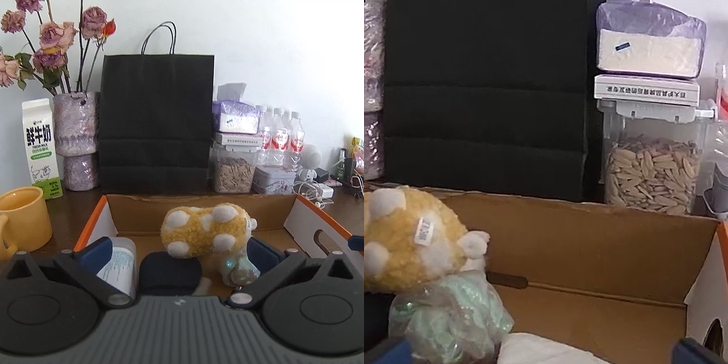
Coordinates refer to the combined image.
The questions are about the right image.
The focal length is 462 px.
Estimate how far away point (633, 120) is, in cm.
44.1
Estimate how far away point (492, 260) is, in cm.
34.7
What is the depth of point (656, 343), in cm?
28.0
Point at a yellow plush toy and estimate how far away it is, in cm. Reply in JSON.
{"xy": [397, 241], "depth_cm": 22.1}
